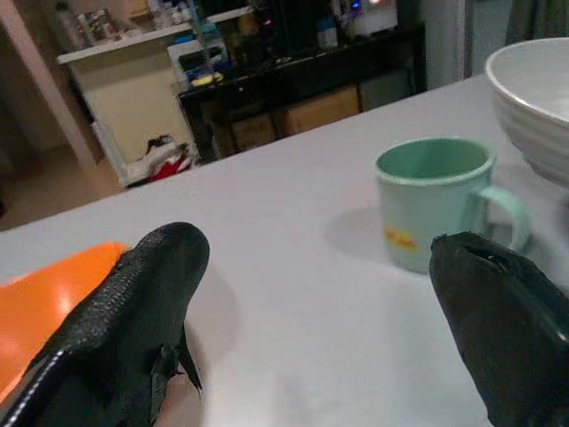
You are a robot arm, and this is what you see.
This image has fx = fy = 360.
> How far is the point at (x=483, y=263) from where the picture was taken? [cm]
7.6
> The point at (x=236, y=341) or the point at (x=332, y=364), farther from camera?
point at (x=236, y=341)
> How far does the point at (x=329, y=358) lie from the point of view of this shot? [cm]
23.6
> closer to camera: the point at (x=282, y=326) or the point at (x=170, y=242)?
point at (x=170, y=242)
> How far off is the point at (x=455, y=248) from whoever took this picture? [cm]
8.8
> Estimate the distance that separates the point at (x=282, y=326) and the point at (x=483, y=263). [cm]
21.0
